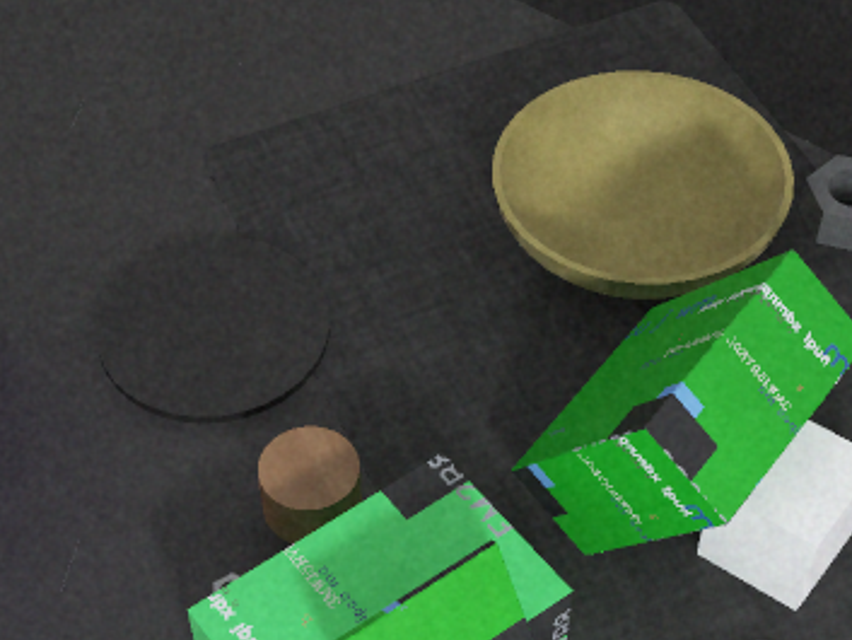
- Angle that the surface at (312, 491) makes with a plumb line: 90 degrees
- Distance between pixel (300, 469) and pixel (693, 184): 8.3 inches
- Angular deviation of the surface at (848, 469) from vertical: 90 degrees
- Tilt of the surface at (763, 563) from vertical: 0 degrees
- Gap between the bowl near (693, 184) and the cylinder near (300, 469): 4.1 inches
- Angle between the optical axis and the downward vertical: 40 degrees
